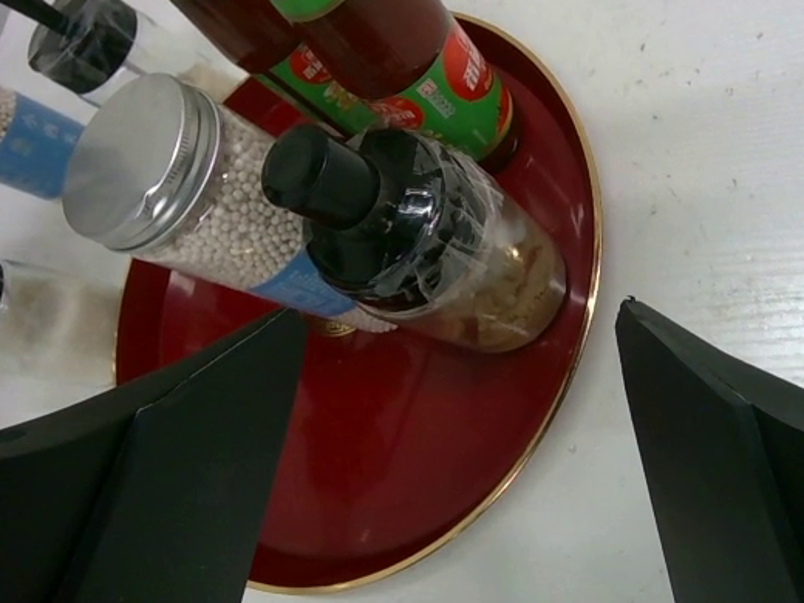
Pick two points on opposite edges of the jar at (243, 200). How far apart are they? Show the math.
Physical size ≈ 5.4 cm
Edges: (217, 281), (266, 134)
Apparent size = √((266 − 217)² + (281 − 134)²) = 155 px
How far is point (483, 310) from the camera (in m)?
0.220
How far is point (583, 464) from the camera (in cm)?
24.7
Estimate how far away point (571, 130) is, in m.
0.277
